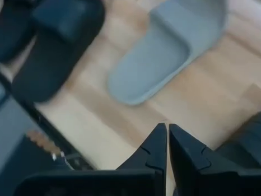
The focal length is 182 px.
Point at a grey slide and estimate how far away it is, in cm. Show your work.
Location: (169, 47)
Opposite edges: (148, 23), (184, 67)
Apparent span = √((184 - 148)² + (67 - 23)²) = 57 px
Real span ≈ 9.8 cm
Depth = focal length × real span / apparent span = 182 × 9.8 / 57 = 31.3 cm
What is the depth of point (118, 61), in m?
0.342
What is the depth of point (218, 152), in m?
0.261
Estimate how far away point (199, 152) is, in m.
0.070
